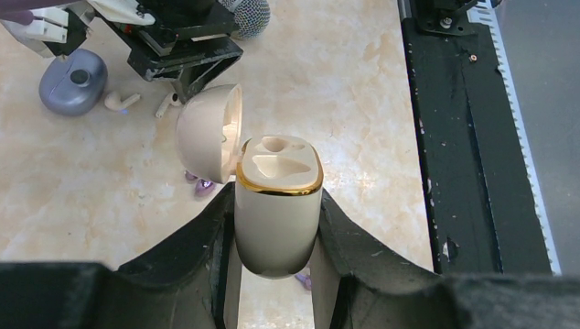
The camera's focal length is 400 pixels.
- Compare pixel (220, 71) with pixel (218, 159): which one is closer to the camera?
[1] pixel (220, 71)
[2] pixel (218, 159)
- 2
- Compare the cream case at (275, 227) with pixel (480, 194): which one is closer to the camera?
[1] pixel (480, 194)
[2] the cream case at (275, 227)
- 2
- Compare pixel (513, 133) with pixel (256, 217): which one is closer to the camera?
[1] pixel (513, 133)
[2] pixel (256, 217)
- 2
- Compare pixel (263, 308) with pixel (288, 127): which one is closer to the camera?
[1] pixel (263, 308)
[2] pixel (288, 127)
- 1
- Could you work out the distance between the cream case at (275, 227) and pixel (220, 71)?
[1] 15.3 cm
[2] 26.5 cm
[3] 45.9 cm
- 2
